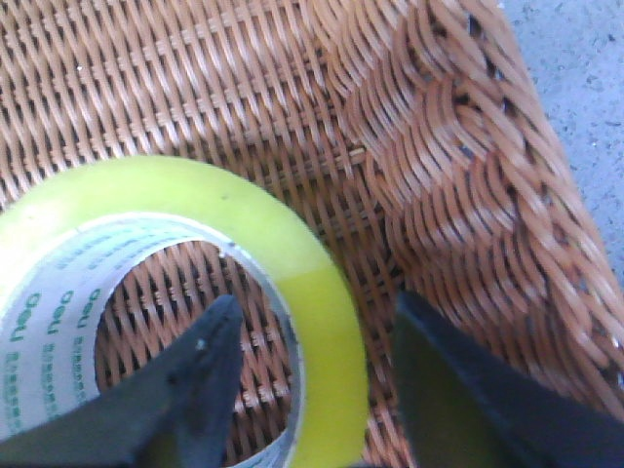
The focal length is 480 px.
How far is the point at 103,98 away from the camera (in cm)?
18.5

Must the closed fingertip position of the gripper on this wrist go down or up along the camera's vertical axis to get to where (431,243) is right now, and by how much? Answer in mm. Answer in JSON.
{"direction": "up", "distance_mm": 24}

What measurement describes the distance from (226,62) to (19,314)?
0.355ft

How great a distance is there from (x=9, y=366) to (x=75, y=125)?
94 mm

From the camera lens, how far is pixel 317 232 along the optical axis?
0.168m

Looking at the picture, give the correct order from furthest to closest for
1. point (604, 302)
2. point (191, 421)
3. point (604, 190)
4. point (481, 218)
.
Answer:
point (604, 190), point (481, 218), point (604, 302), point (191, 421)

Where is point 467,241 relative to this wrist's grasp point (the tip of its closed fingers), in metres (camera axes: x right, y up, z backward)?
(0.043, 0.026, -0.017)

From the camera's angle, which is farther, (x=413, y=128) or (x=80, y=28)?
(x=80, y=28)

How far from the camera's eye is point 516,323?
12.5 centimetres

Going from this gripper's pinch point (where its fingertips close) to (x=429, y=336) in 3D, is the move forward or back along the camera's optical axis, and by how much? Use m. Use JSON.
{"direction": "back", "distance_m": 0.027}

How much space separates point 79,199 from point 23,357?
4.6 centimetres

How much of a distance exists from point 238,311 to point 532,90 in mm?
85

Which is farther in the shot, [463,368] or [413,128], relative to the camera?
[413,128]

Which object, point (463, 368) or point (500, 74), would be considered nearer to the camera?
point (463, 368)

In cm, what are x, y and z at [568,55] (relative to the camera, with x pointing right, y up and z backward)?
(9.5, 5.9, -18.0)

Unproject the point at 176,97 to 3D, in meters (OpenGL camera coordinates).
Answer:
(-0.051, 0.043, -0.180)

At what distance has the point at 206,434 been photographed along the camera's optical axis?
8.0 cm

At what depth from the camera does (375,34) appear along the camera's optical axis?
0.146 m

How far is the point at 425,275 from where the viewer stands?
0.497 ft

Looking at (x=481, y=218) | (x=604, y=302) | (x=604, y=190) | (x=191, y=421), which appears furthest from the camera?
(x=604, y=190)

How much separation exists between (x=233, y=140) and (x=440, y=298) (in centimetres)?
9.2

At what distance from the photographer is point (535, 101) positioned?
0.365 feet

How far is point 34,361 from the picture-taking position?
132mm

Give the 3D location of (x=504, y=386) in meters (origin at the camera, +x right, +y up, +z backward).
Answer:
(0.028, -0.025, -0.072)

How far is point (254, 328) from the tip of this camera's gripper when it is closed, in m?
0.057

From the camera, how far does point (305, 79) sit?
174 mm

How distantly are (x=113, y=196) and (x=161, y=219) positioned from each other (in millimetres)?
13
